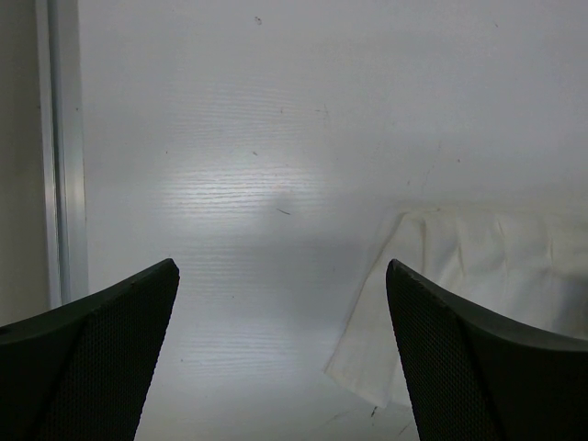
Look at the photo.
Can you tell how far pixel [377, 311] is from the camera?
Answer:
About 32.9 cm.
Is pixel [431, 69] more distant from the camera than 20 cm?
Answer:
Yes.
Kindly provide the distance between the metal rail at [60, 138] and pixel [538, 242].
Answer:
About 44.4 cm.
